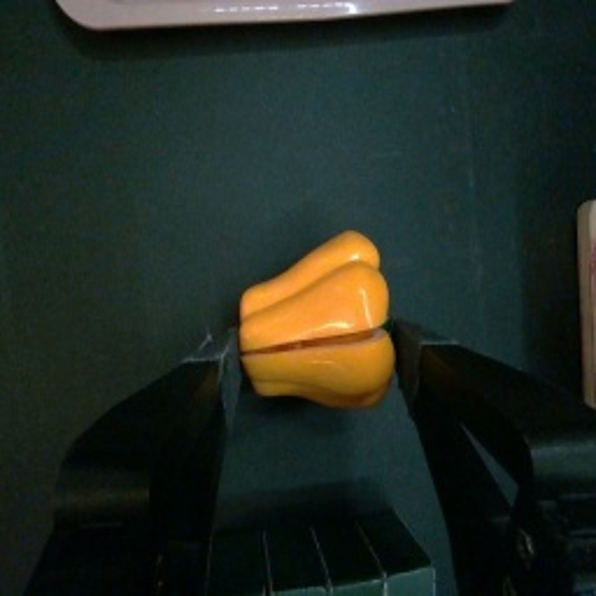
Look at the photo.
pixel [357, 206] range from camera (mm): 178
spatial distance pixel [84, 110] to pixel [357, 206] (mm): 125
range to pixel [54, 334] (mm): 153
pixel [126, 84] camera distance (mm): 160
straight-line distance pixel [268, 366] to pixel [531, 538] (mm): 83
